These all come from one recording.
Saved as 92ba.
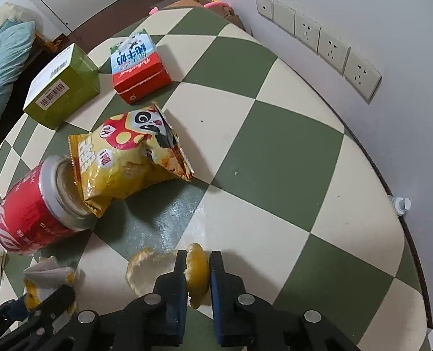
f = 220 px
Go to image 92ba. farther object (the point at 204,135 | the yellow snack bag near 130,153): the point at 204,135
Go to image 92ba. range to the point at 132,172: 12.5 cm
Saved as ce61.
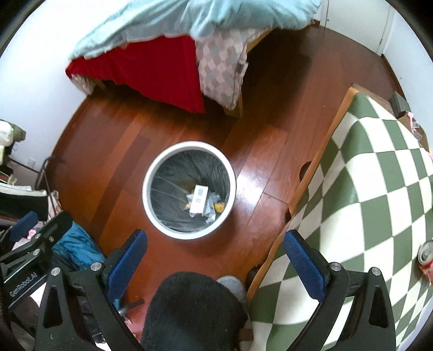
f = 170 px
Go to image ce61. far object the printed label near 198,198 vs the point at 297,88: the point at 297,88
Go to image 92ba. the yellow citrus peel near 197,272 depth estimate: 10.2 cm
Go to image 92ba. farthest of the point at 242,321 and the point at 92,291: the point at 92,291
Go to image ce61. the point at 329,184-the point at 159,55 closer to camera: the point at 329,184
